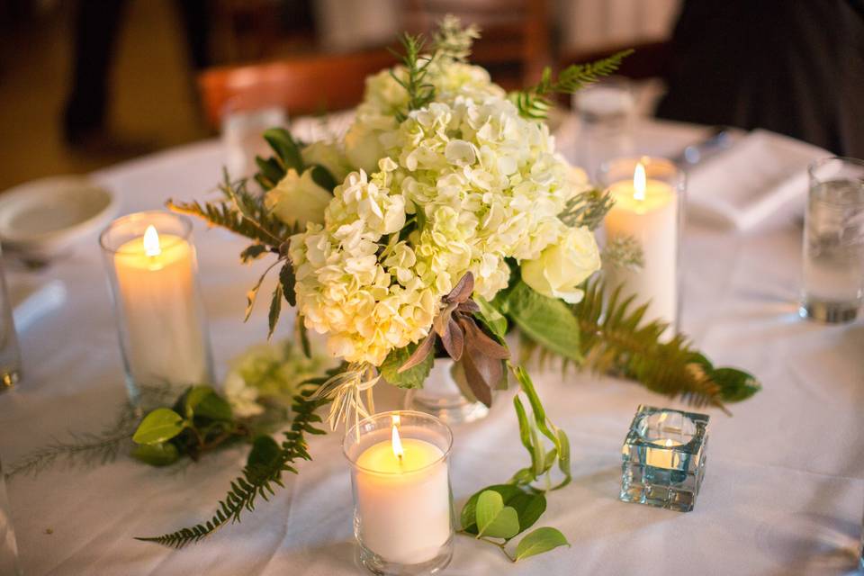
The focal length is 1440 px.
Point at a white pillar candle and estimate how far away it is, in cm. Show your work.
Pixel: (653, 238)
Edge pixels: (637, 164), (657, 319)
Apparent size = √((657 − 637)² + (319 − 164)²) = 156 px
Real size ≈ 13.4 cm
Distance = focal length × real size / apparent size = 1440 × 13.4 / 156 = 123.7 cm
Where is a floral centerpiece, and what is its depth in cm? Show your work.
Pixel: (445, 261)
Edge pixels: (260, 157), (719, 405)
Apparent size = √((719 − 260)² + (405 − 157)²) = 522 px
Real size ≈ 39.2 cm
Distance = focal length × real size / apparent size = 1440 × 39.2 / 522 = 108.1 cm
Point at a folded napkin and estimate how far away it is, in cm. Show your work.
Pixel: (753, 182)
Edge pixels: (688, 205), (831, 155)
Apparent size = √((831 − 688)² + (205 − 155)²) = 151 px
Real size ≈ 15.8 cm
Distance = focal length × real size / apparent size = 1440 × 15.8 / 151 = 150.7 cm
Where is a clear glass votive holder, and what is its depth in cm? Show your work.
Pixel: (157, 301)
Edge pixels: (140, 212), (173, 385)
Apparent size = √((173 − 140)² + (385 − 212)²) = 176 px
Real size ≈ 14.6 cm
Distance = focal length × real size / apparent size = 1440 × 14.6 / 176 = 119.5 cm
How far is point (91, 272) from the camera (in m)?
1.475
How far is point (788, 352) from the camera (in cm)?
126.5
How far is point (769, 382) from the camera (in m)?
1.228
